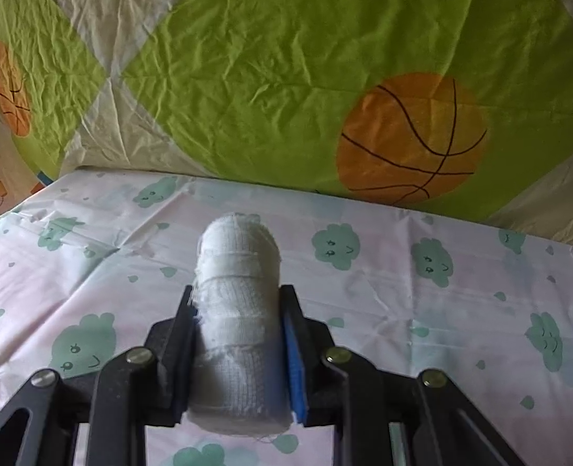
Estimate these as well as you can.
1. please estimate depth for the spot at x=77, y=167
393 millimetres
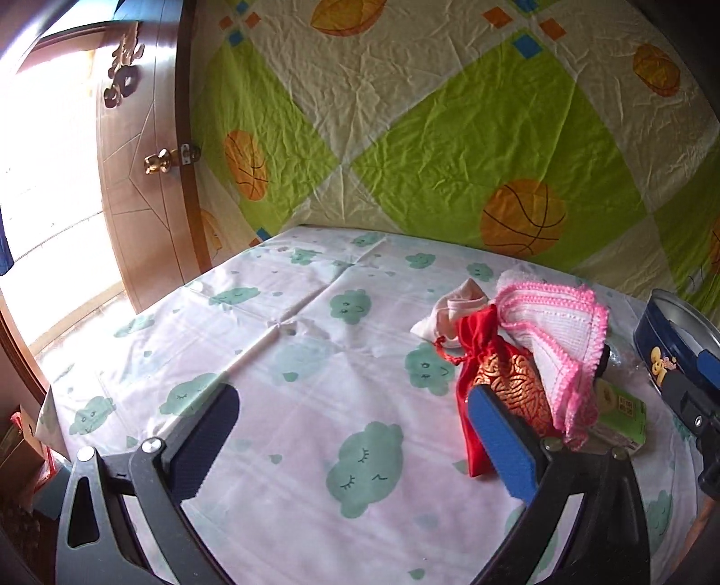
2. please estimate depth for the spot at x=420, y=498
133 millimetres
